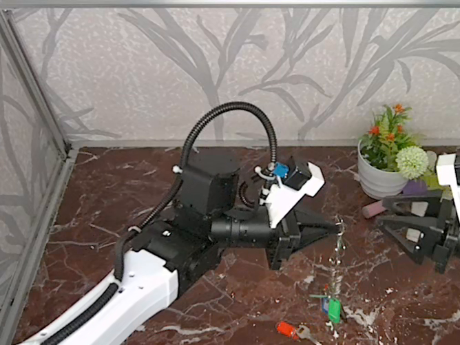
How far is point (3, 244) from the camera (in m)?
1.043
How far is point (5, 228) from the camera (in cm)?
105.0
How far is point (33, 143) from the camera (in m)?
1.170
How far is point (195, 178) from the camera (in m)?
0.587
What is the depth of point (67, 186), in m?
1.161
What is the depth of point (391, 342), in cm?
92.1
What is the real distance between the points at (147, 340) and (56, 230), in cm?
34.6
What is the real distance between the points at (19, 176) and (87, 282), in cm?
30.2
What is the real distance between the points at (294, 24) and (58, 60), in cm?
51.6
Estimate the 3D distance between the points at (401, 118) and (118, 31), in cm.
61.0
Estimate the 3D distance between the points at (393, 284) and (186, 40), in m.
0.657
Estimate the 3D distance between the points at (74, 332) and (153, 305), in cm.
9.4
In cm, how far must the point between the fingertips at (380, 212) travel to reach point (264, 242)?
16.2
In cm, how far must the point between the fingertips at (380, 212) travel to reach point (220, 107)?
26.0
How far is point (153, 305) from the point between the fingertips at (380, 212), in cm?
31.9
